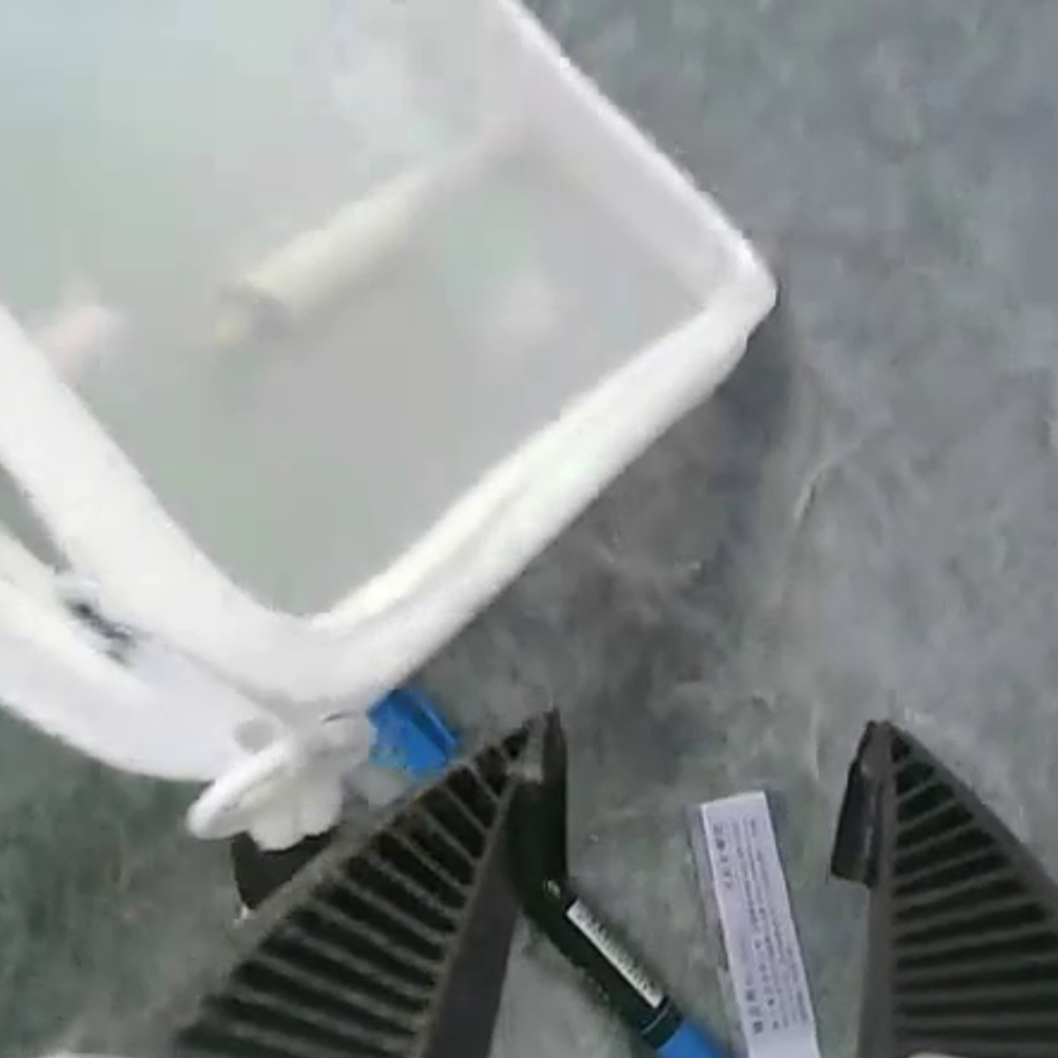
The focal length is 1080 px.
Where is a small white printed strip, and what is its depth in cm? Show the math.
Position in the image: (752, 937)
Opposite edges: (718, 948), (796, 932)
Size in the image = √((796 - 718)² + (948 - 932)²) = 80 px
True size ≈ 1.9 cm
Depth = focal length · true size / size in the image = 1080 · 1.9 / 80 = 25.6 cm
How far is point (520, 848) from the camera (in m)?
0.12
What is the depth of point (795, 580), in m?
0.28
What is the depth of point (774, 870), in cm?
25.3
